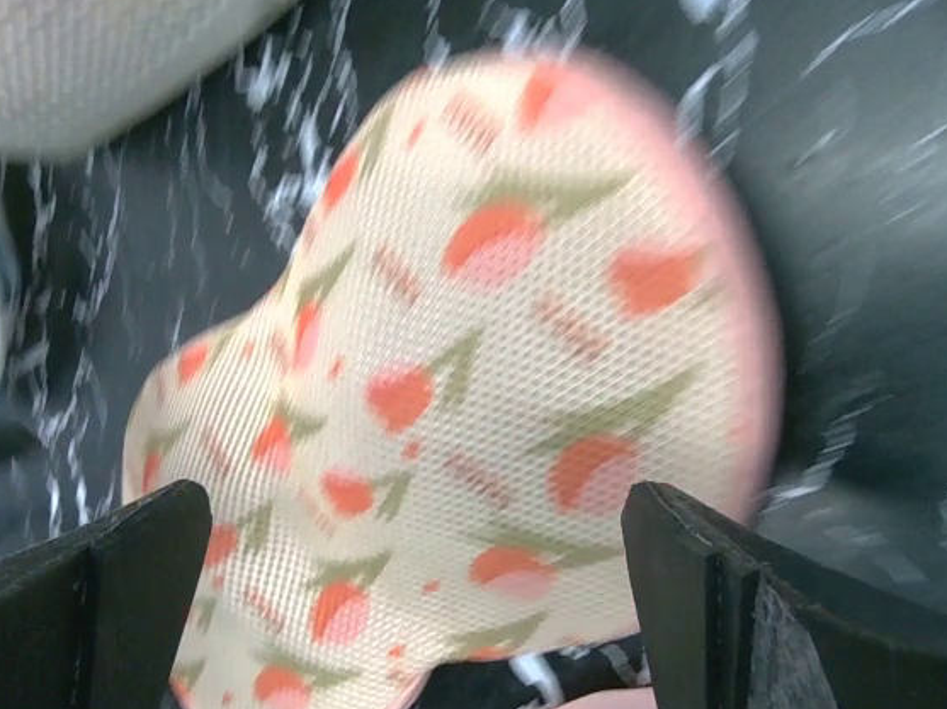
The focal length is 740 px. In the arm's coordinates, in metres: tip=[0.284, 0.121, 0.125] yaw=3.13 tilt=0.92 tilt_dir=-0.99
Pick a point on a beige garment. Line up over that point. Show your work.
Beige garment: at (500, 357)
Spot straight below the gripper: (550, 444)
Offset right in the image ≈ -0.012 m
Offset up in the image ≈ 0.023 m
Image right, in the arm's axes = (cos(yaw), sin(yaw)) = (cos(3.13), sin(3.13)) = (-1.000, 0.012)
Image up, in the arm's axes = (-sin(yaw), cos(yaw)) = (-0.012, -1.000)
Move = offset right * image right + offset up * image up = -0.012 * (-1.000, 0.012) + 0.023 * (-0.012, -1.000) = (0.012, -0.023) m
New position = tip + move = (0.284, 0.121) + (0.012, -0.023) = (0.296, 0.098) m
Distance to move = sqrt(0.012^2 + (-0.023)^2) = 0.026 m
Lined up before moving (within 0.02 m)? 0.026 >= 0.02, so no
